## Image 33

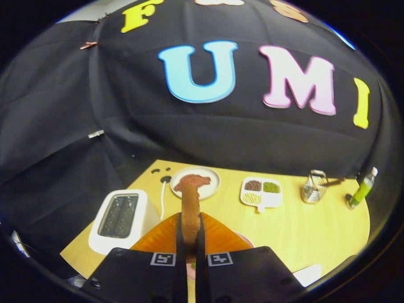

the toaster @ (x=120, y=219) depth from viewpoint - 9.6 inches
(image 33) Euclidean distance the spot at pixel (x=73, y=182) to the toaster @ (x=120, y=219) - 24.6 inches
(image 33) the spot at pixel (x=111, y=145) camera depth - 31.8 inches
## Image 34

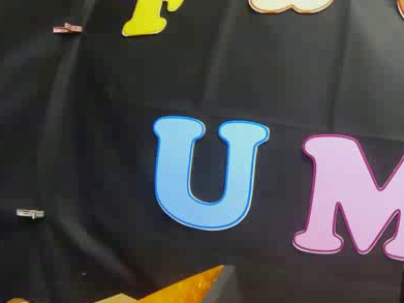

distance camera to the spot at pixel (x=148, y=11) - 39.7 inches
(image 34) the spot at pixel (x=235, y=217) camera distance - 30.5 inches
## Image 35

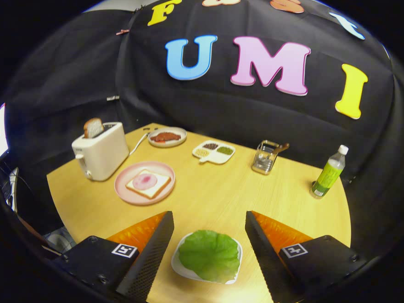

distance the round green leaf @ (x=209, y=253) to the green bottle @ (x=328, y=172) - 15.5 inches
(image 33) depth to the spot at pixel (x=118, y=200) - 11.9 inches
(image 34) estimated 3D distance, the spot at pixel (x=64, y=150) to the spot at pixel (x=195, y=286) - 43.7 inches
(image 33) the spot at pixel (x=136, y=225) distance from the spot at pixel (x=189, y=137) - 20.5 inches
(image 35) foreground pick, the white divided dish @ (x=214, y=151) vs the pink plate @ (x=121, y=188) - the pink plate
